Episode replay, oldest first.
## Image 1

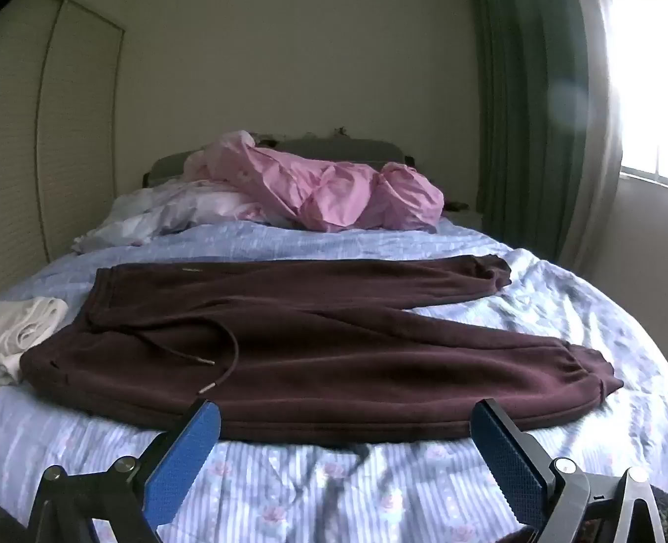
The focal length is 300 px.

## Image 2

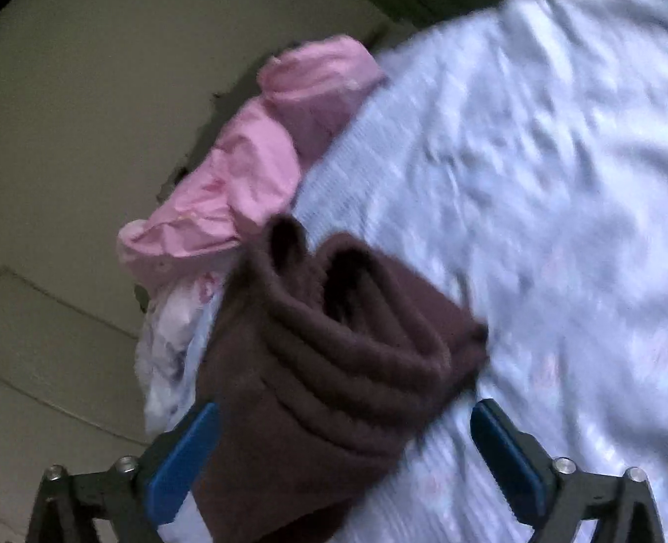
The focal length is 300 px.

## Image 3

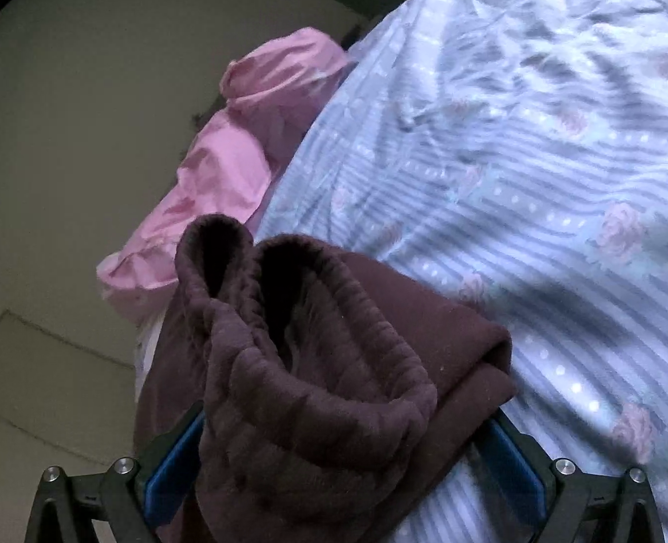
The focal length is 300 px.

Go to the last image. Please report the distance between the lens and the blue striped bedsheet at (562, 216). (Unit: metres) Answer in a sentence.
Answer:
The photo places the blue striped bedsheet at (562, 216) at a depth of 0.09 m.
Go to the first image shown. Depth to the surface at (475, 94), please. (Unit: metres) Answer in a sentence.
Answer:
The z-distance from the camera to the surface at (475, 94) is 1.96 m.
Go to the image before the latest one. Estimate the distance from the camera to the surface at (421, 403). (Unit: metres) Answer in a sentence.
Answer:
Seen from the camera, the surface at (421, 403) lies at a depth of 0.14 m.
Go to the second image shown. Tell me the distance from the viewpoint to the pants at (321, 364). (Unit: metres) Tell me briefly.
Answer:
The pants at (321, 364) are at a depth of 0.14 m.
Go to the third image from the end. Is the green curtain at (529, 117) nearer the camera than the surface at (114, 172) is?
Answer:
Yes.
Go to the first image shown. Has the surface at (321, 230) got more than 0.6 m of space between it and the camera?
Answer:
Yes.
